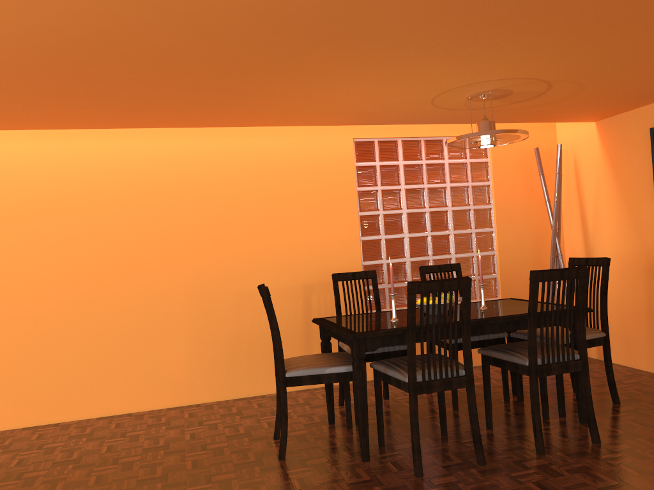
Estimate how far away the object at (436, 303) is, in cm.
295.7
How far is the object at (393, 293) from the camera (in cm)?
281.1
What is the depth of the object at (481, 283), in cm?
303.1
